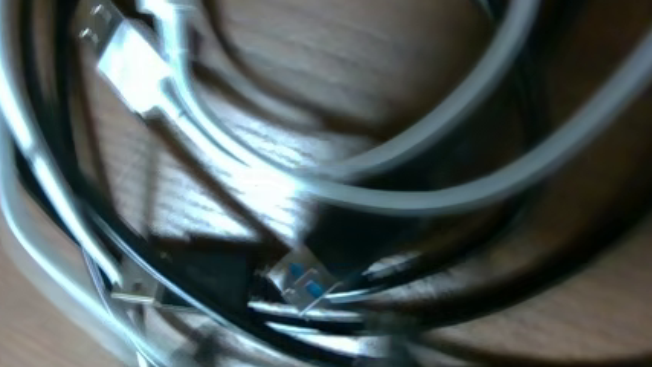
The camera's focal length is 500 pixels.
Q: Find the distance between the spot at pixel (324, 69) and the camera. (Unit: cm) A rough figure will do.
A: ~10 centimetres.
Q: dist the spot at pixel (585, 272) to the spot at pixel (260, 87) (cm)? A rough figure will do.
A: ~8 centimetres.
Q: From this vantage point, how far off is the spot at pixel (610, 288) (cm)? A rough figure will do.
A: ~10 centimetres.
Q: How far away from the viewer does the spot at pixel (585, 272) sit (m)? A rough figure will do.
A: ~0.10 metres.
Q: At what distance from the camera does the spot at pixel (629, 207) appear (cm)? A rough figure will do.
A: ~10 centimetres.
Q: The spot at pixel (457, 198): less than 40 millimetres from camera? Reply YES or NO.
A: NO.
